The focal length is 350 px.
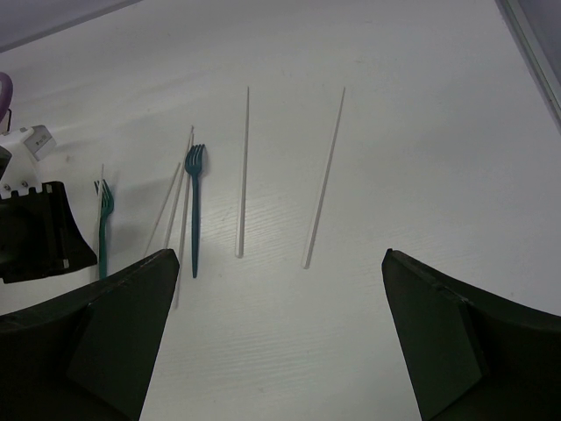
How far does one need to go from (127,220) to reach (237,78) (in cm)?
24.4

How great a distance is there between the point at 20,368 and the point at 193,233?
0.370 meters

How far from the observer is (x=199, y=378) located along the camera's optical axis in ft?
1.251

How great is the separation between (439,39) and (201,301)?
1.416 feet

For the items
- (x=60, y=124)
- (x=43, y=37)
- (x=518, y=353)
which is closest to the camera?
(x=518, y=353)

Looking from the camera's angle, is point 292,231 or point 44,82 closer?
point 292,231

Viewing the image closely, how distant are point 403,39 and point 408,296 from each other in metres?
0.418

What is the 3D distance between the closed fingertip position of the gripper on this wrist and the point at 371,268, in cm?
24.8

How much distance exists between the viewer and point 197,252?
42.2cm

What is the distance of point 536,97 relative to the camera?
0.377 meters

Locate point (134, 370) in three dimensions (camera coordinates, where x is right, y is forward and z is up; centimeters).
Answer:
(-4.5, 10.8, -5.1)

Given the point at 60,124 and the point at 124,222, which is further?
the point at 60,124

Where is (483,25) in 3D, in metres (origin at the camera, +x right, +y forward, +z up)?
(0.251, 0.416, 0.224)

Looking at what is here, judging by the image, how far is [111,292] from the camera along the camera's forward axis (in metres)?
0.095

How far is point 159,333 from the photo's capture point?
13.0cm

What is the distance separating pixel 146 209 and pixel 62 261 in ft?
0.424

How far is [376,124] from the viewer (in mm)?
413

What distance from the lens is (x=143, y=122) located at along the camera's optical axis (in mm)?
496

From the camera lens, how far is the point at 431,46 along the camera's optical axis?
0.424 meters

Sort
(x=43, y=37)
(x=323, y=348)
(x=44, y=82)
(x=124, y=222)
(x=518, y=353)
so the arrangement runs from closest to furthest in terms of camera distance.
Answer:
(x=518, y=353) → (x=323, y=348) → (x=124, y=222) → (x=44, y=82) → (x=43, y=37)

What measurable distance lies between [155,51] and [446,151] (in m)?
0.442

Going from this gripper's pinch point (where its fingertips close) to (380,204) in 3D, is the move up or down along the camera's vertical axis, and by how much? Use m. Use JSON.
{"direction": "up", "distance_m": 0.026}

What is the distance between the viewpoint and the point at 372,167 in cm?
40.0

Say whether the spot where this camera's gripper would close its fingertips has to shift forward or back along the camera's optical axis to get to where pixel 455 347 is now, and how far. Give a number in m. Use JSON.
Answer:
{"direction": "back", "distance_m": 0.062}

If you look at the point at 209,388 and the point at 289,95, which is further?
the point at 289,95

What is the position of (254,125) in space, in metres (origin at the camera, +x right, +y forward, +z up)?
(-0.030, 0.452, 0.109)

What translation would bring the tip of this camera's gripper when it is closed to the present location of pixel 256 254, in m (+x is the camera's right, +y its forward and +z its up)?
(-0.025, 0.255, -0.033)
